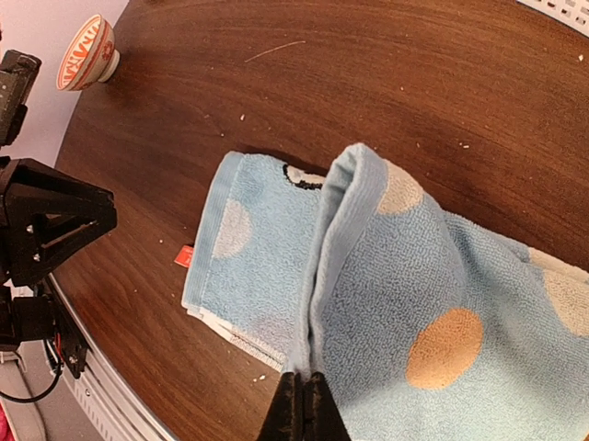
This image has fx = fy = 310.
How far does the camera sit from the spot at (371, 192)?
roughly 11.6 cm

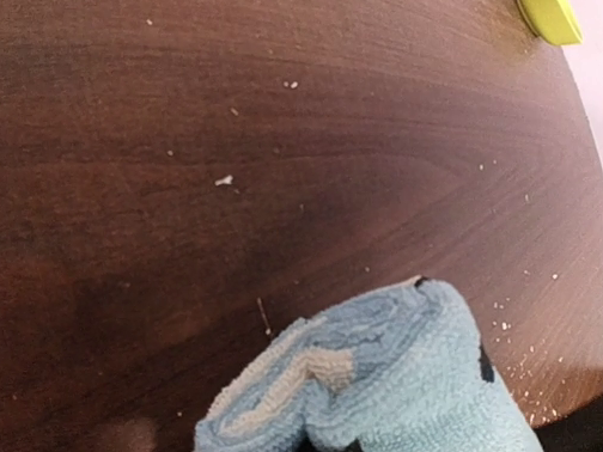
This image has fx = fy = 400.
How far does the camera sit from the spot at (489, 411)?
roughly 8.9 cm

